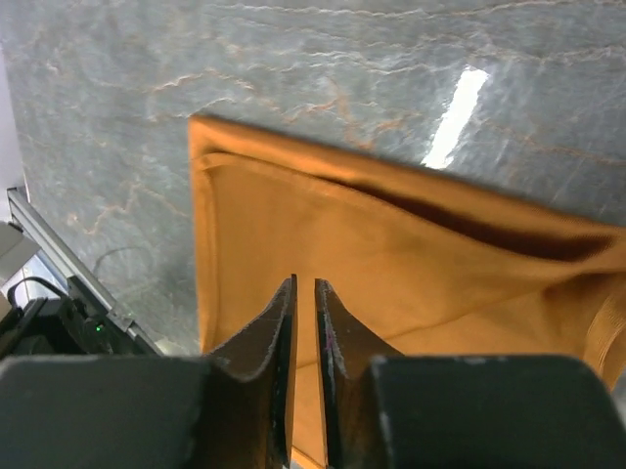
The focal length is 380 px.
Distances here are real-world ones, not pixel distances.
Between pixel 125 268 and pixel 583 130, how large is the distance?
1.308ft

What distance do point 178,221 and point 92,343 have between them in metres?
0.107

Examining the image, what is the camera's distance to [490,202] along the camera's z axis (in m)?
0.150

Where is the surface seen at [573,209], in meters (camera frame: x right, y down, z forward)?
(0.095, -0.009, 0.137)

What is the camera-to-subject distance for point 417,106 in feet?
0.530

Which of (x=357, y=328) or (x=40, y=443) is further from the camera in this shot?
(x=357, y=328)

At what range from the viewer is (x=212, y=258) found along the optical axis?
10.95 inches

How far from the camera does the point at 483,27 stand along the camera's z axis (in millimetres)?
138

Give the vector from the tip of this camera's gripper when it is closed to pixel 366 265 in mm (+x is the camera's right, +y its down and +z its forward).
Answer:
(31, -5, 51)

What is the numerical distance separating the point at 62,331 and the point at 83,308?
29.1 cm

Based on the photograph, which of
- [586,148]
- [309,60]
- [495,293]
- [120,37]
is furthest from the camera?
[120,37]

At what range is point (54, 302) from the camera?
234mm

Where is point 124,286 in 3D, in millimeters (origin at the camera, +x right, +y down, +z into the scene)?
(-203, 56, 414)

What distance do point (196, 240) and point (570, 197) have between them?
0.226 m

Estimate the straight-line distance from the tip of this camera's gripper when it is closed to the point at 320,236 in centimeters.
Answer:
6.9

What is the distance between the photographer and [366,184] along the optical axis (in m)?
0.183

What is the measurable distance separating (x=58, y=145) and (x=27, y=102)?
0.073m

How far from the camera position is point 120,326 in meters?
0.450

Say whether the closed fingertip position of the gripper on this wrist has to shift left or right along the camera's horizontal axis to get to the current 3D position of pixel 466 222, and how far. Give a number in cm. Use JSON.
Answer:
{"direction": "right", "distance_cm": 6.7}

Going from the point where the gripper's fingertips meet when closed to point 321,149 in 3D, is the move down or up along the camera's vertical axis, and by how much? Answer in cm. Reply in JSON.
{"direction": "up", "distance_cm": 6.5}

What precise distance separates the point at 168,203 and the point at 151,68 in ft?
0.328

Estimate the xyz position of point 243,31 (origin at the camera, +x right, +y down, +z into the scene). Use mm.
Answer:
(-37, -112, 208)

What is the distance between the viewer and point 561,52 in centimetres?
12.6

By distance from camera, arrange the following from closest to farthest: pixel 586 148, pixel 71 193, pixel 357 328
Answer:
pixel 357 328 < pixel 586 148 < pixel 71 193

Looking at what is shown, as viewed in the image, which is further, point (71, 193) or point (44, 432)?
point (71, 193)

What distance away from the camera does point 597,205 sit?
13.3 centimetres
